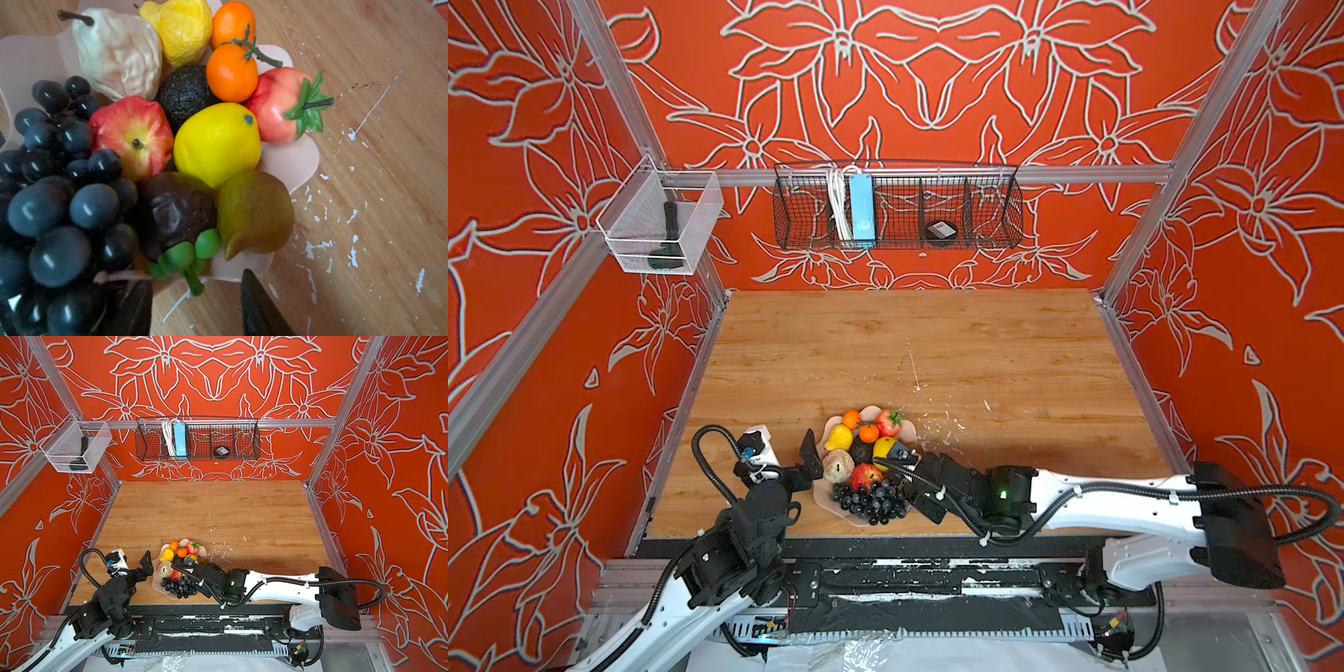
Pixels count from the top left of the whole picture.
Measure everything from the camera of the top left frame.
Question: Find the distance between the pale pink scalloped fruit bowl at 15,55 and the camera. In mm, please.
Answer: 130mm

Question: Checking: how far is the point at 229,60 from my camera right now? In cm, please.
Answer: 15.6cm

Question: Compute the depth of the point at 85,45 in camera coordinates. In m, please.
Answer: 0.117m

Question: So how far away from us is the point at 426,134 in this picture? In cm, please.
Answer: 34.7cm

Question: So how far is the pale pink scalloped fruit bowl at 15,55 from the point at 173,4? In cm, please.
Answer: 12.4cm

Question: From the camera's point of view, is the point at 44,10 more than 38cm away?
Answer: no

